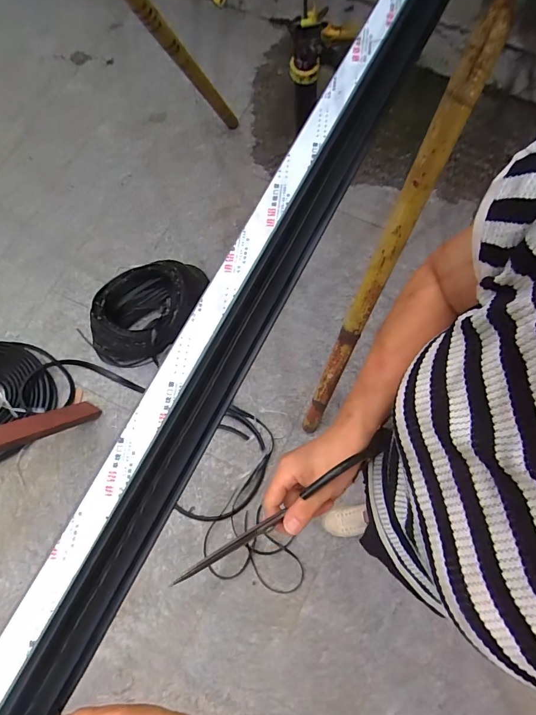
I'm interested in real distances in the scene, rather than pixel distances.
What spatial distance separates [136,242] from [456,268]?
170.4 centimetres

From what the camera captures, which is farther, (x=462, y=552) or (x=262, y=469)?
(x=262, y=469)

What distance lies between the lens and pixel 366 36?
0.44 meters

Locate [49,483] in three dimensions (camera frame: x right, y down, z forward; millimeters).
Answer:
(-849, 496, 1527)

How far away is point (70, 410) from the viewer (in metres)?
1.45

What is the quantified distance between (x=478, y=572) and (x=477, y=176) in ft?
6.94

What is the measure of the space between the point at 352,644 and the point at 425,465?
128.2 centimetres

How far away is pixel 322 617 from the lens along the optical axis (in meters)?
1.26

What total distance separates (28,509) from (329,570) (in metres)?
1.10

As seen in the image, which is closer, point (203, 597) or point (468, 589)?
point (468, 589)

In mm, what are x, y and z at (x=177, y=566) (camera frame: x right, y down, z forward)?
(-320, 741, 1341)

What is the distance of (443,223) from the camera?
1769 millimetres

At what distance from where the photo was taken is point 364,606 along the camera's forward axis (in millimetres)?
1257

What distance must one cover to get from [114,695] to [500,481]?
152.1 centimetres

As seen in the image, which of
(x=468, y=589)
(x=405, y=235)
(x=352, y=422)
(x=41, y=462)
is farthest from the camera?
(x=41, y=462)

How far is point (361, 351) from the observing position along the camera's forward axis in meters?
1.55

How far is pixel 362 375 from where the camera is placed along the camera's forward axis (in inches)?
17.16

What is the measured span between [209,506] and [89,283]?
110.3 centimetres

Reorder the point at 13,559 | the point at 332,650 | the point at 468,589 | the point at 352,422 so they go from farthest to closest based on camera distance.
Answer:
the point at 13,559 → the point at 332,650 → the point at 352,422 → the point at 468,589

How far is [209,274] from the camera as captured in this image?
173.9 cm

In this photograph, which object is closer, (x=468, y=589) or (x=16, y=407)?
(x=468, y=589)

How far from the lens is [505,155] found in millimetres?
1976

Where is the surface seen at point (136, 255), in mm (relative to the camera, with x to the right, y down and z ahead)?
(-589, -452, 1822)
